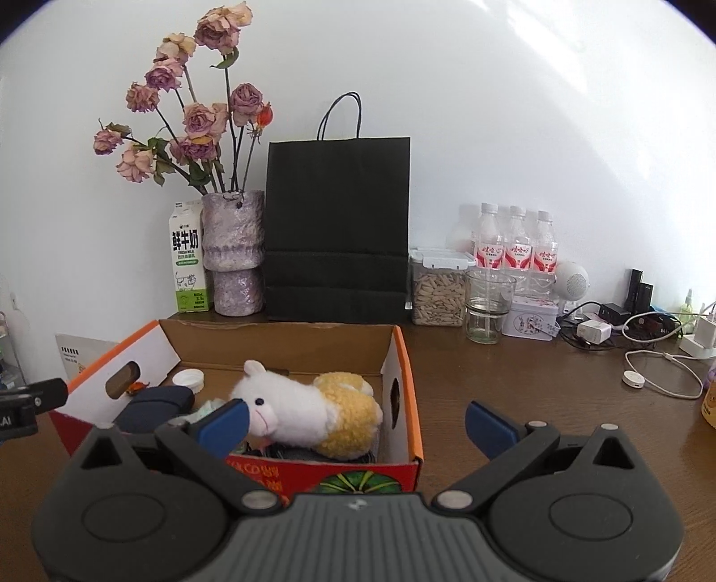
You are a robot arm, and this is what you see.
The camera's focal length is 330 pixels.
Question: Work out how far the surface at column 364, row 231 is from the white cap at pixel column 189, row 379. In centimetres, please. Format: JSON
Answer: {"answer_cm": 35.8}

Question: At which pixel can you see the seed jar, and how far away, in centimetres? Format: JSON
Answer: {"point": [438, 286], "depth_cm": 56.4}

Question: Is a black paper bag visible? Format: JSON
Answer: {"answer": true}

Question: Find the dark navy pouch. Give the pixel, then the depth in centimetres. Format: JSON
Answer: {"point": [152, 409], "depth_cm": 26.6}

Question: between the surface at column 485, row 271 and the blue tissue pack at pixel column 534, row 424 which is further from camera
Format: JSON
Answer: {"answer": null}

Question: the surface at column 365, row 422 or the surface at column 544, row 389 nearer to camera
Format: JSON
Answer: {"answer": "surface at column 365, row 422"}

